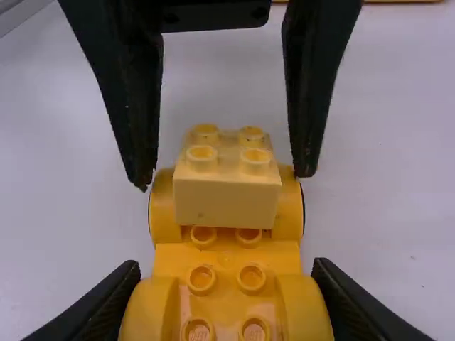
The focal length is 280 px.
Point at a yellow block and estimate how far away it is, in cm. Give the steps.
Location: (226, 174)
Edge pixels: (174, 173), (280, 179)
Size in the image = sqrt((280 - 174)^2 + (179 - 173)^2) = 106 px
Real size ≈ 3.2 cm
Depth = focal length * real size / size in the image = 280 * 3.2 / 106 = 8.5 cm
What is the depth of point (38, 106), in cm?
19.2
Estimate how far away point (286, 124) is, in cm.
16.9
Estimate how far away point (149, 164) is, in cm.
9.8
